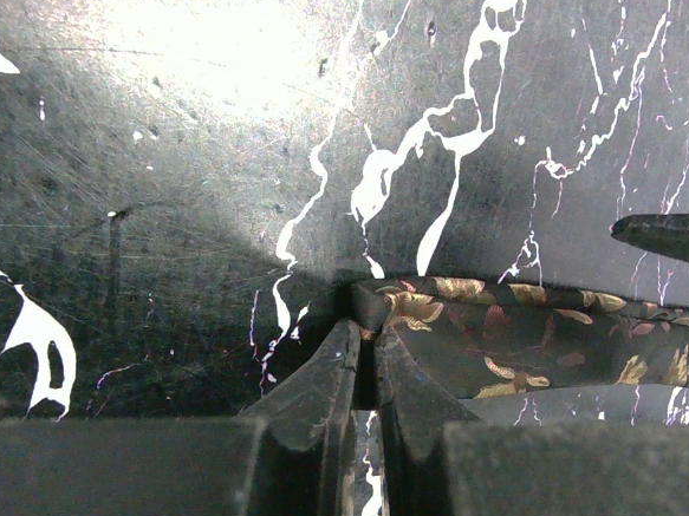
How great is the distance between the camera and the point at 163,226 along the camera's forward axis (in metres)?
0.118

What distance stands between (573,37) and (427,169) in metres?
0.071

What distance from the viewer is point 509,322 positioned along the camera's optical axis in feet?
0.538

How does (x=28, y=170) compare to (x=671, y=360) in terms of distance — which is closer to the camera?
(x=28, y=170)

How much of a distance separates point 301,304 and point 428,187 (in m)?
0.051

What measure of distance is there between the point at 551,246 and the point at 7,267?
16.6 centimetres

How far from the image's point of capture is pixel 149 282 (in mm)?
120

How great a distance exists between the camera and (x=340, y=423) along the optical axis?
8.0cm

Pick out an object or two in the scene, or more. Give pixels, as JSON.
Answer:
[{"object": "tie", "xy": [591, 340]}]

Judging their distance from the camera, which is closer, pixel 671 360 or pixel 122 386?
pixel 122 386

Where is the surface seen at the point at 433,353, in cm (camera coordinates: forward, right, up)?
(15.4, 2.7, -2.9)

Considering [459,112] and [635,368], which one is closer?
[459,112]

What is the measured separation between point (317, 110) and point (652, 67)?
5.66 inches

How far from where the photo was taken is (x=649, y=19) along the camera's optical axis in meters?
0.182

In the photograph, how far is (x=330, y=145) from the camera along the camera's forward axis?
133 millimetres

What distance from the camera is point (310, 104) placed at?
12.7 centimetres

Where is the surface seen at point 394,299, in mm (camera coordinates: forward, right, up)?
(146, 14, -12)

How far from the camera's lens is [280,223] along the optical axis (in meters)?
0.132
